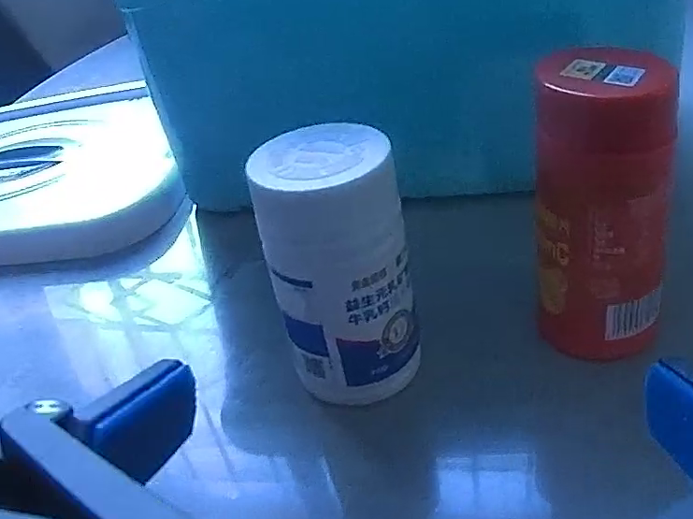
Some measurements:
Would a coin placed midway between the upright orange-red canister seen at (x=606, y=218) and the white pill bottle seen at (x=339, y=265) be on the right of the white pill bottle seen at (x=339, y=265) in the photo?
Yes.
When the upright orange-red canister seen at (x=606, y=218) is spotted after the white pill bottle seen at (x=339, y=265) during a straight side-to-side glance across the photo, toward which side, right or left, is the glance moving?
Right.
